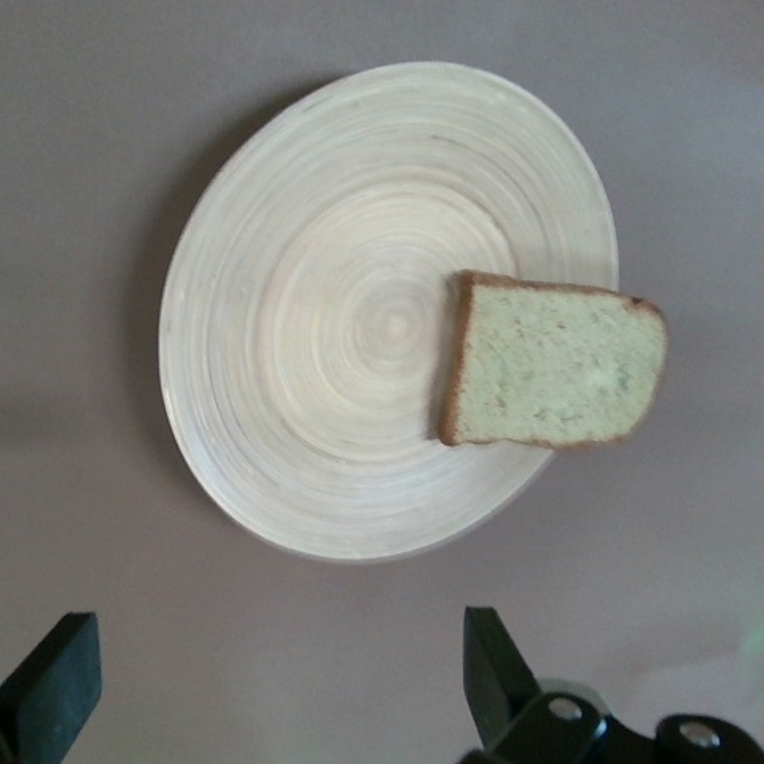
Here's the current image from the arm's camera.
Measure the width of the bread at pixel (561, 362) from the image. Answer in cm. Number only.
14.3
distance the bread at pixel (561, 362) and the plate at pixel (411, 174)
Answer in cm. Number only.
15.7
